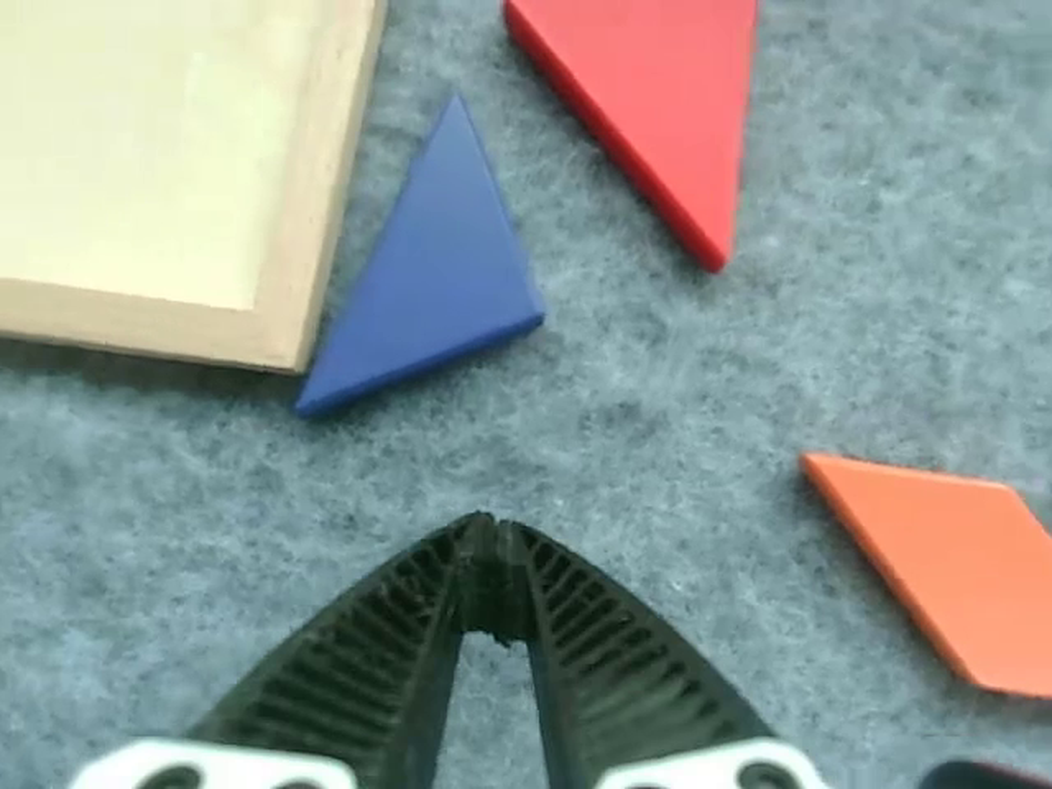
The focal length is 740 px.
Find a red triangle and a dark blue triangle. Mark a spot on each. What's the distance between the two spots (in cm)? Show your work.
Red triangle: at (651, 73), depth ≈ 14.2 cm
Dark blue triangle: at (444, 291), depth ≈ 13.4 cm
Gap in the image plane ≈ 5.8 cm
Depth gap = 14.2 − 13.4 = 0.8 cm
Distance = √(gap in the image plane² + depth gap²) = √(5.8² + 0.8²) = 5.9 cm
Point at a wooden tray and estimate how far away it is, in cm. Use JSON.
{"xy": [181, 135], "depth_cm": 14.4}
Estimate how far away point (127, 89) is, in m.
0.14
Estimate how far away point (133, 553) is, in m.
0.14
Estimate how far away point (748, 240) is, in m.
0.15
